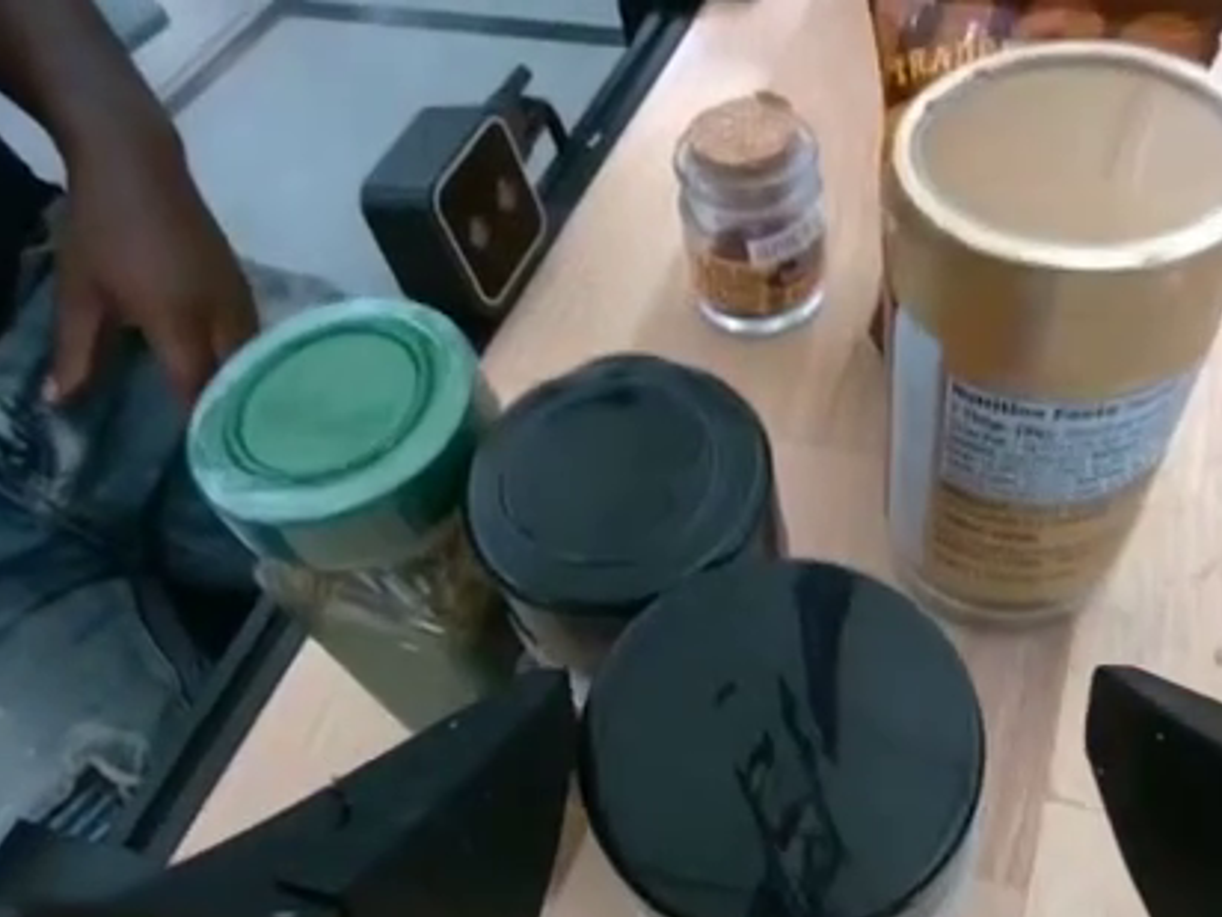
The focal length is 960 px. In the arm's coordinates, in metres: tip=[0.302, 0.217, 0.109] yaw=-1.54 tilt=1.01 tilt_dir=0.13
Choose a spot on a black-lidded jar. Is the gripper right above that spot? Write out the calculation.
Black-lidded jar: pixel (621, 488)
Going straight down, the gripper lands at: (823, 703)
Offset right in the image ≈ -0.025 m
Offset up in the image ≈ 0.034 m
Image right, in the arm's axes = (cos(yaw), sin(yaw)) = (cos(-1.54), sin(-1.54)) = (0.031, -1.000)
Image up, in the arm's axes = (-sin(yaw), cos(yaw)) = (1.000, 0.031)
Move = offset right · image right + offset up · image up = -0.025 · (0.031, -1.000) + 0.034 · (1.000, 0.031) = (0.033, 0.026) m
New position = tip + move = (0.302, 0.217) + (0.033, 0.026) = (0.335, 0.243) m
Distance to move = √(0.033² + 0.026²) = 0.042 m
Lined up (within 0.02 m)? 0.042 ≥ 0.02, so no
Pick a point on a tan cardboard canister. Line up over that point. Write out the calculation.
Tan cardboard canister: pixel (1081, 158)
Going straight down, the gripper lands at: (823, 703)
Offset right in the image ≈ 0.048 m
Offset up in the image ≈ 0.091 m
Image right, in the arm's axes = (cos(yaw), sin(yaw)) = (cos(-1.54), sin(-1.54)) = (0.031, -1.000)
Image up, in the arm's axes = (-sin(yaw), cos(yaw)) = (1.000, 0.031)
Move = offset right · image right + offset up · image up = 0.048 · (0.031, -1.000) + 0.091 · (1.000, 0.031) = (0.092, -0.045) m
New position = tip + move = (0.302, 0.217) + (0.092, -0.045) = (0.394, 0.172) m
Distance to move = √(0.092² + (-0.045)²) = 0.102 m
Lined up to begin with (within 0.02 m)? 0.102 ≥ 0.02, so no
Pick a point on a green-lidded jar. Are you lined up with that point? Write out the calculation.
Green-lidded jar: pixel (345, 413)
Going straight down, the gripper lands at: (823, 703)
Offset right in the image ≈ -0.069 m
Offset up in the image ≈ 0.053 m
Image right, in the arm's axes = (cos(yaw), sin(yaw)) = (cos(-1.54), sin(-1.54)) = (0.031, -1.000)
Image up, in the arm's axes = (-sin(yaw), cos(yaw)) = (1.000, 0.031)
Move = offset right · image right + offset up · image up = -0.069 · (0.031, -1.000) + 0.053 · (1.000, 0.031) = (0.051, 0.071) m
New position = tip + move = (0.302, 0.217) + (0.051, 0.071) = (0.353, 0.288) m
Distance to move = √(0.051² + 0.071²) = 0.087 m
Lined up (within 0.02 m)? 0.087 ≥ 0.02, so no
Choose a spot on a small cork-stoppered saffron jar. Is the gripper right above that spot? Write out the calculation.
Small cork-stoppered saffron jar: pixel (745, 146)
Going straight down, the gripper lands at: (823, 703)
Offset right in the image ≈ -0.013 m
Offset up in the image ≈ 0.183 m
Image right, in the arm's axes = (cos(yaw), sin(yaw)) = (cos(-1.54), sin(-1.54)) = (0.031, -1.000)
Image up, in the arm's axes = (-sin(yaw), cos(yaw)) = (1.000, 0.031)
Move = offset right · image right + offset up · image up = -0.013 · (0.031, -1.000) + 0.183 · (1.000, 0.031) = (0.183, 0.019) m
New position = tip + move = (0.302, 0.217) + (0.183, 0.019) = (0.485, 0.236) m
Distance to move = √(0.183² + 0.019²) = 0.184 m
Lined up (within 0.02 m)? 0.184 ≥ 0.02, so no
